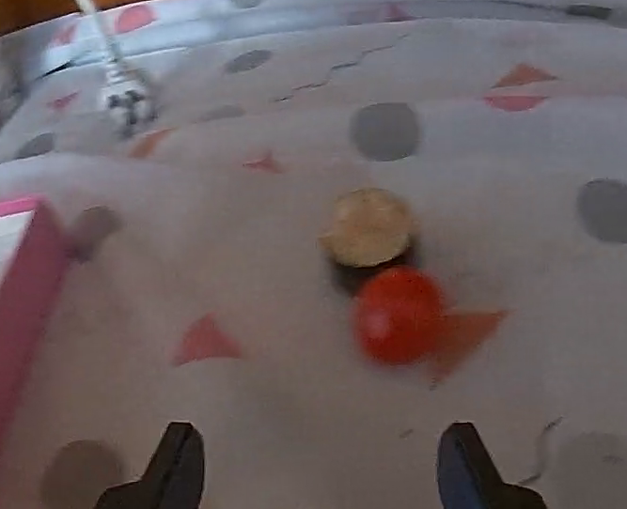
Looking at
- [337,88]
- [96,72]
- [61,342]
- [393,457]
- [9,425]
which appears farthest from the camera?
[96,72]

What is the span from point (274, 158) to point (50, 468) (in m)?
0.156

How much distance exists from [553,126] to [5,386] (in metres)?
0.237

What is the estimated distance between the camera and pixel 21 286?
0.205 m

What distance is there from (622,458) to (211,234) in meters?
0.171

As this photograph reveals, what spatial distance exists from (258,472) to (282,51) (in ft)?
0.862

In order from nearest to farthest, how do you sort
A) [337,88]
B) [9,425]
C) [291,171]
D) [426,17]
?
[9,425] → [291,171] → [337,88] → [426,17]

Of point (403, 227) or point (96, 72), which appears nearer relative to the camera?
point (403, 227)

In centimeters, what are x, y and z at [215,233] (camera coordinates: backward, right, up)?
(-23.0, -3.9, 0.9)

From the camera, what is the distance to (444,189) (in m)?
0.228

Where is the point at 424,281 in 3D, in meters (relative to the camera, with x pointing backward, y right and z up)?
(-0.175, 0.034, -0.008)

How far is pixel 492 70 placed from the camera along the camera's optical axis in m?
0.282

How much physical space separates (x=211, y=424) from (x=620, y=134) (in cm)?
19.3

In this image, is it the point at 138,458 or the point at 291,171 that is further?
the point at 291,171

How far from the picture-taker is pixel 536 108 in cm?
22.1

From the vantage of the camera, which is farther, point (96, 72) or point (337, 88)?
point (96, 72)

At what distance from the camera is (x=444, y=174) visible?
23.3cm

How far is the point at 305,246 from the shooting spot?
219 millimetres

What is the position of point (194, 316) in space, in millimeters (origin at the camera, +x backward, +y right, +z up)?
(-205, -43, -22)

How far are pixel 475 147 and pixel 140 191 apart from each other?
148mm

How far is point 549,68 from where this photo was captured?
27.6 centimetres

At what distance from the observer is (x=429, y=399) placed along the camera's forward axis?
168mm

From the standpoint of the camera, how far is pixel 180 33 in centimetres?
37.6
